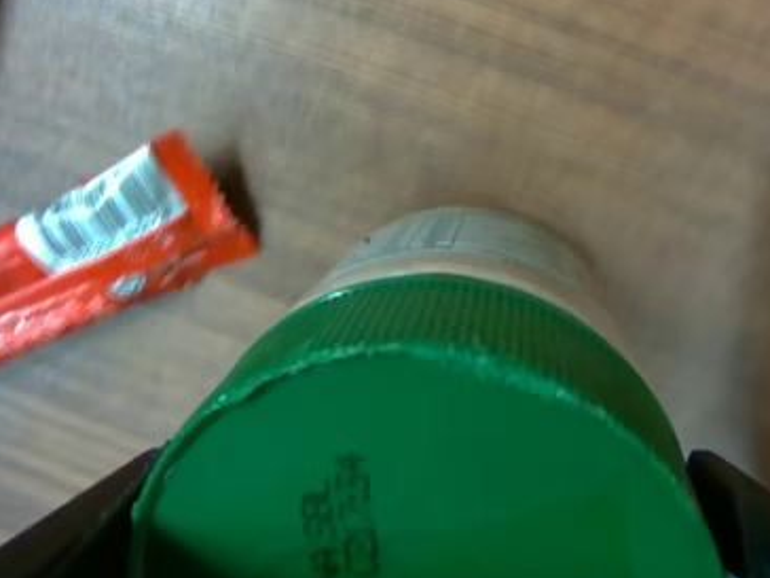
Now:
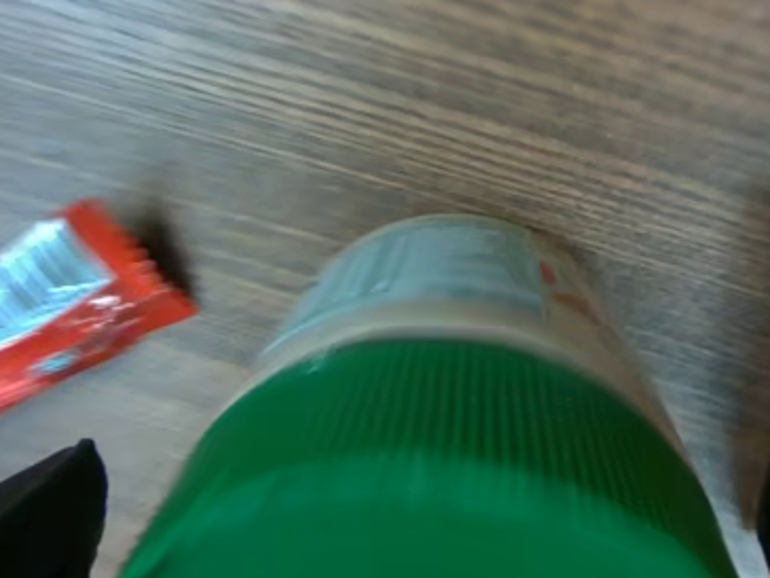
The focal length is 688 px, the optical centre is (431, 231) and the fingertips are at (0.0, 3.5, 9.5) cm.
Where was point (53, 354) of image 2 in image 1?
[127, 278]
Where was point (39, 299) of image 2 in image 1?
[120, 222]
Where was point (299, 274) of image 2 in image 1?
[355, 224]
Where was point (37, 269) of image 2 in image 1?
[121, 194]
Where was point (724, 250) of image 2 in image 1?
[754, 221]
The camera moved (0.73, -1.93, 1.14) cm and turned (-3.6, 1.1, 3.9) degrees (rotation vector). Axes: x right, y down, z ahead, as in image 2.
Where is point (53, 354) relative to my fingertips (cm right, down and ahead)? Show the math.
In image 1: (127, 278)
Lens distortion: small
With the camera's turn undone = (127, 278) rotated by (3.6, -1.1, -3.9) degrees = (115, 256)
Shift in y = 256 - 354 = -98 px
Pixels from centre = 256 - 231 = 25 px
Depth = (focal length * move down - pixels from centre * move ahead) / shift = (688 * (-1.93) - 25 * 1.14) / (-98) = (-1327.84 - 28.5) / (-98) = -1356.34 / (-98) = 13.8 cm
Right of the camera = (x - centre x) * depth / focal length = (53 - 431) * 13.8 / 688 = -7.6 cm
Down from the camera = (y - centre y) * depth / focal length = (354 - 231) * 13.8 / 688 = 2.5 cm
From the fingertips = (right, down, depth) - fingertips = (-7.6, 2.5, 13.8) - (0.0, 3.5, 9.5) = (-7.6, -1.0, 4.3) cm
Between the fingers? no
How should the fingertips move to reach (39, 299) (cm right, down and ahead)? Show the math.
In image 1: (120, 222)
Lens distortion: small
With the camera's turn undone = (120, 222) rotated by (3.6, -1.1, -3.9) degrees = (102, 200)
Shift in y = 200 - 299 = -99 px
Pixels from centre = 200 - 231 = -31 px
Depth = (focal length * move down - pixels from centre * move ahead) / shift = (688 * (-1.93) - (-31) * 1.14) / (-99) = (-1327.84 - (-35.34)) / (-99) = -1292.5 / (-99) = 13.1 cm
Right of the camera = (x - centre x) * depth / focal length = (39 - 431) * 13.1 / 688 = -7.5 cm
Down from the camera = (y - centre y) * depth / focal length = (299 - 231) * 13.1 / 688 = 1.3 cm
From the fingertips = (right, down, depth) - fingertips = (-7.5, 1.3, 13.1) - (0.0, 3.5, 9.5) = (-7.5, -2.2, 3.6) cm
Between the fingers? no
